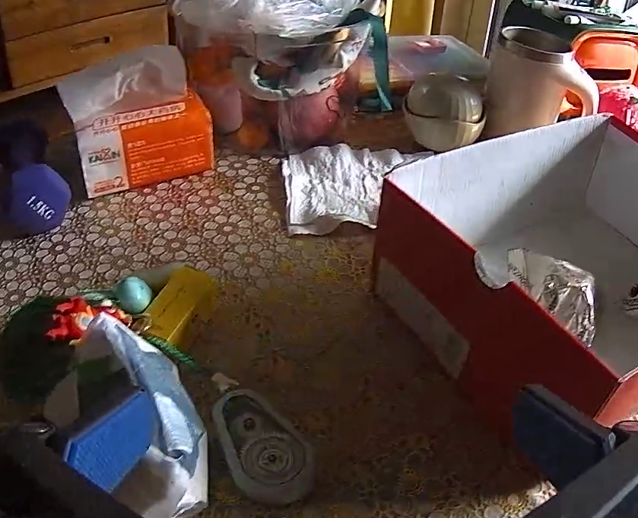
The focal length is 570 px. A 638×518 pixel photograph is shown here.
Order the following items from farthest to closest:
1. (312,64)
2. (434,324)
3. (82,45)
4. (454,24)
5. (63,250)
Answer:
(454,24), (82,45), (312,64), (63,250), (434,324)

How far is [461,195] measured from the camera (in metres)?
0.437

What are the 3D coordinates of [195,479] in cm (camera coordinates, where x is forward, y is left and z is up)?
(28.7, 6.7, -11.9)

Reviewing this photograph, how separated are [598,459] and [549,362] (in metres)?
0.212

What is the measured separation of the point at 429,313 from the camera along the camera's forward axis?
38.0 centimetres

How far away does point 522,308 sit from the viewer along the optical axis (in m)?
0.298

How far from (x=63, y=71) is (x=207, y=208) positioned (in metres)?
1.247

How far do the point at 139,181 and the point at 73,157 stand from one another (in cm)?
11.0

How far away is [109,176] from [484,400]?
0.381 m

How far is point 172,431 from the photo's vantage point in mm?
268

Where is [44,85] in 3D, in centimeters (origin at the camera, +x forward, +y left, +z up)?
(143.8, 78.5, 49.1)

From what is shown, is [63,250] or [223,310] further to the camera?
[63,250]

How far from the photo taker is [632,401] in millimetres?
304

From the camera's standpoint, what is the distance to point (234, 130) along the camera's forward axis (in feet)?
1.934

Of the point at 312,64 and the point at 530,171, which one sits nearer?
the point at 530,171

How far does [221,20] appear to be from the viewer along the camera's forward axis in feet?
1.552

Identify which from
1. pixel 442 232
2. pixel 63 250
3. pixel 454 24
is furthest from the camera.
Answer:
pixel 454 24

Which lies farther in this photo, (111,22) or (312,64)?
(111,22)

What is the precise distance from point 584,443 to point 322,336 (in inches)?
12.58

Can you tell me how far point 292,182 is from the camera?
1.786ft

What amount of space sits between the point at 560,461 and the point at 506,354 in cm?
22.7

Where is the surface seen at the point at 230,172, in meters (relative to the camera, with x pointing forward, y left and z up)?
(0.565, 0.090, 0.087)

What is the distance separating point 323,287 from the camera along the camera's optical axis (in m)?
0.450
